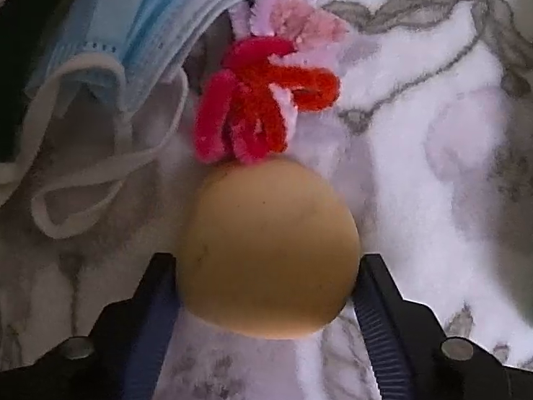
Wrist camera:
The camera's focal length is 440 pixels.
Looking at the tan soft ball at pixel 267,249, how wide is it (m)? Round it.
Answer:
~0.04 m
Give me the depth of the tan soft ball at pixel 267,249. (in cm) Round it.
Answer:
~11 cm
